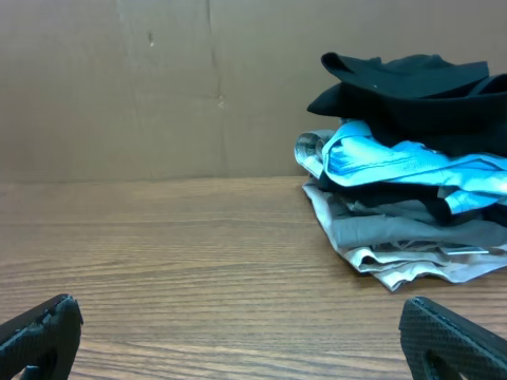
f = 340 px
- Work out how much the end effector should move sideways and vertically to point at the cloth located at (x=429, y=101). Give it in metres. Positive means right and up.
= +0.161, +0.017
- From the camera, how far is the light blue garment located at (x=483, y=179) (metres)?
= 0.317
- How much approach distance remains between the fingertips and the cloth located at (x=429, y=101) (metres)?
= 0.227
- how much to nudge the hand left or right for the light blue garment located at (x=483, y=179)
Give it in metres. Use signs: + is right.
= +0.225
